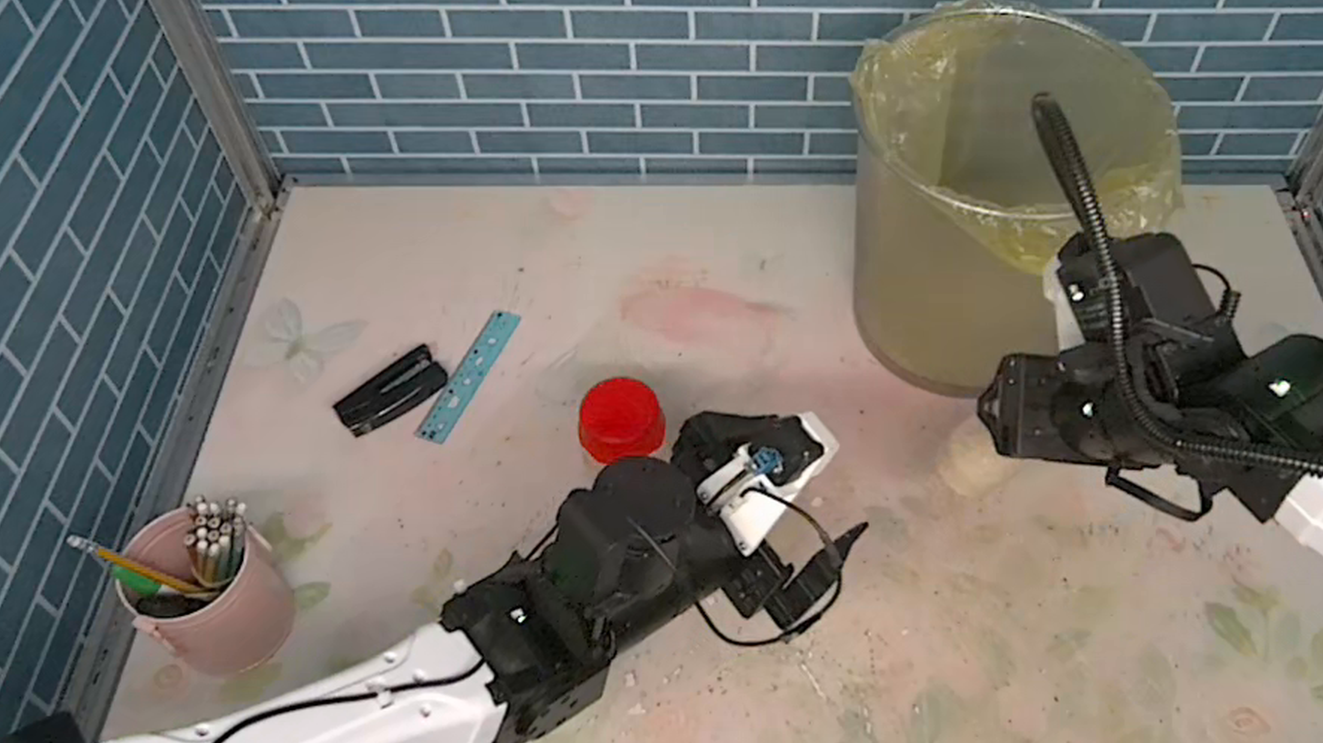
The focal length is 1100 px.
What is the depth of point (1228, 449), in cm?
51.9
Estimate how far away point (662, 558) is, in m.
0.598
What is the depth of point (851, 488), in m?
0.993
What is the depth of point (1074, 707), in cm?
87.2
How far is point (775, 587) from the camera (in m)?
0.676
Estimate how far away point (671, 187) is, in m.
1.259
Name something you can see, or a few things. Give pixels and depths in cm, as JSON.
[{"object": "teal ruler", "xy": [475, 369], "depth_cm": 107.4}, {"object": "black stapler", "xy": [408, 381], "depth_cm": 103.0}]
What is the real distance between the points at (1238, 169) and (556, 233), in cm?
79.1
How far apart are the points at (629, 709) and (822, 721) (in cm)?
15.2
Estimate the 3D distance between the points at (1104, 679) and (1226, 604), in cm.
13.5
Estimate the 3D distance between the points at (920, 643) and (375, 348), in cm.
59.0
